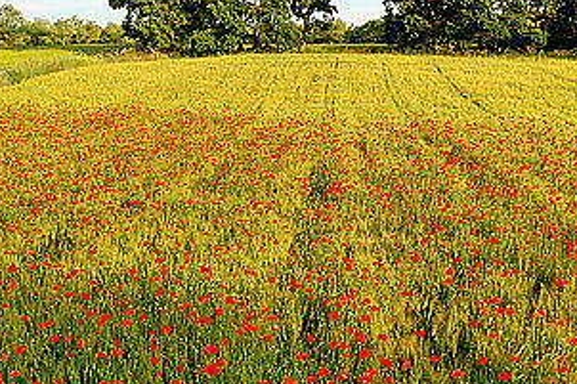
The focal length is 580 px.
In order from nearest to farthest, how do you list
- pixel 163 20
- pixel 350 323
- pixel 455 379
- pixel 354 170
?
pixel 455 379, pixel 350 323, pixel 354 170, pixel 163 20

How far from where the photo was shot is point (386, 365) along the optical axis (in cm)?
369

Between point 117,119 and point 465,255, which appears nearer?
point 465,255

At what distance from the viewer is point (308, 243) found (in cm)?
638

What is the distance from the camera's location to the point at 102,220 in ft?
23.6

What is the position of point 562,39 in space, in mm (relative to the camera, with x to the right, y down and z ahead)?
(26294, -14648, 53397)

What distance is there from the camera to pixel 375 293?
16.0ft

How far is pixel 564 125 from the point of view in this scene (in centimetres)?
1434

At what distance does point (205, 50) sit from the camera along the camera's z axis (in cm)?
5904

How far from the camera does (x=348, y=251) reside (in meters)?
6.10

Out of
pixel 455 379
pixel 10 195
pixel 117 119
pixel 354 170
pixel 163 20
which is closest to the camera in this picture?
pixel 455 379

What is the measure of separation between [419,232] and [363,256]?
1.24 m

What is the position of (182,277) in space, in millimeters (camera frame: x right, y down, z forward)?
(-936, 762, 5314)

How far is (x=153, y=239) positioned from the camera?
21.7 feet

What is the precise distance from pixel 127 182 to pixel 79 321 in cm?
507

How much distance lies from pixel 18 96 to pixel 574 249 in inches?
847

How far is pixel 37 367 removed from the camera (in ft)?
12.7

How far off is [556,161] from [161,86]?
19.3 m

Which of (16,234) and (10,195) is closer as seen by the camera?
(16,234)

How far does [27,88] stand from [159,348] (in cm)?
2460

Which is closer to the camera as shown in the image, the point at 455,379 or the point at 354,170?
the point at 455,379

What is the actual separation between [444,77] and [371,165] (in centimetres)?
2098

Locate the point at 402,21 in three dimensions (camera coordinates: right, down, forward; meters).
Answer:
(11.06, -16.48, 54.91)
